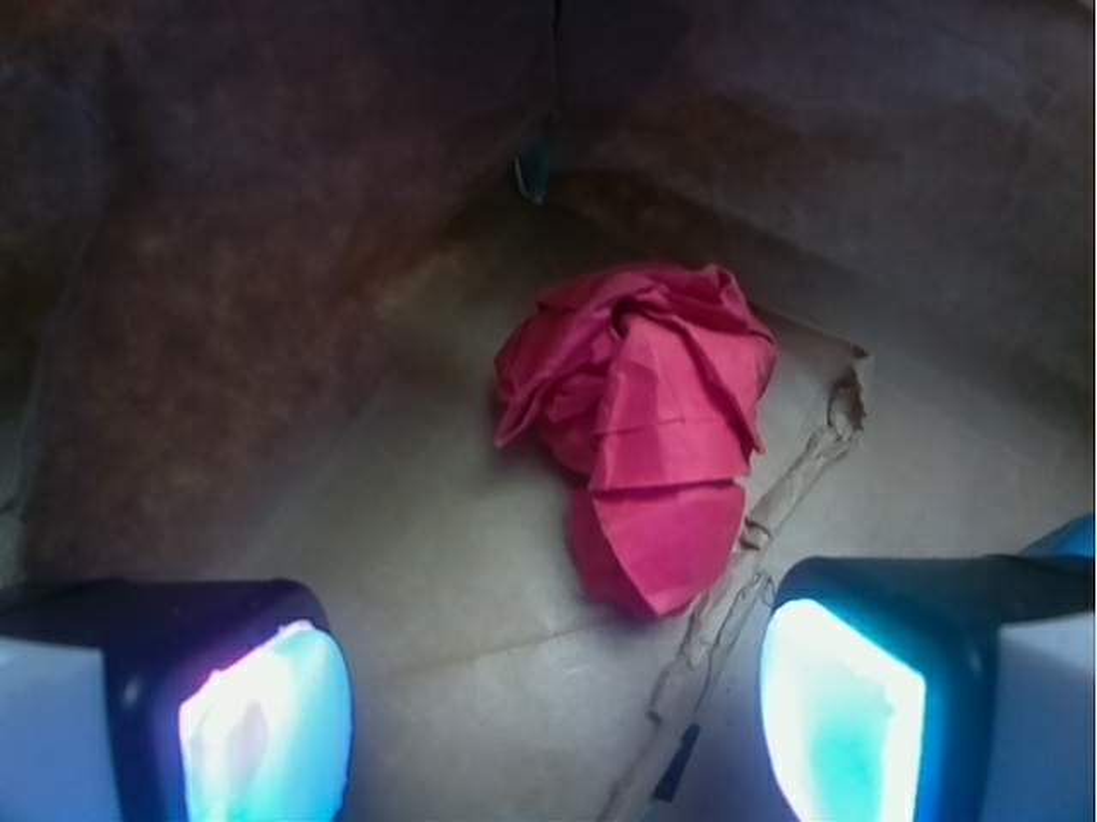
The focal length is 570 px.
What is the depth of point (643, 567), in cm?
9.0
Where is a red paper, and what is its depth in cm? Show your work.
Position in the image: (638, 369)
Edges: (635, 264), (635, 613)
Apparent size = 613 - 264 = 349 px
Actual size ≈ 6.0 cm
Distance from the camera = focal length * actual size / apparent size = 570 * 6.0 / 349 = 9.8 cm
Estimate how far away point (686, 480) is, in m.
0.087
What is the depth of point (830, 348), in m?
0.137
